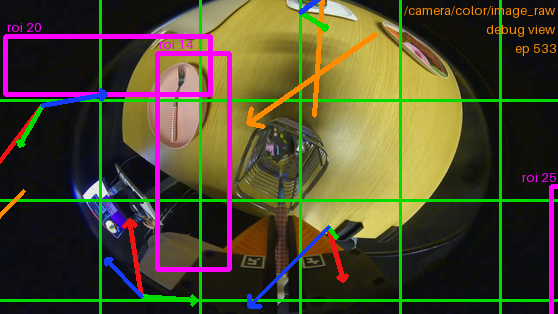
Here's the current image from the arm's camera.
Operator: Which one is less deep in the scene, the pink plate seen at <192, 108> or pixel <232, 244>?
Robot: pixel <232, 244>
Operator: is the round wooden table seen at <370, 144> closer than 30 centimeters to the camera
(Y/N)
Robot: Y
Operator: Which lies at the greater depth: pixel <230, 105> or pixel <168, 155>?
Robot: pixel <168, 155>
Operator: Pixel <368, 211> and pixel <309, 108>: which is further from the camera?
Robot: pixel <368, 211>
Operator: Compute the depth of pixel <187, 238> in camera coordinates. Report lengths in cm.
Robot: 21.1
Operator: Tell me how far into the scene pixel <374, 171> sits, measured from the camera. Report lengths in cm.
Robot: 21.0
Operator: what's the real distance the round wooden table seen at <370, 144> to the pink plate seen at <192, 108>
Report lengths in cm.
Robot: 32.4
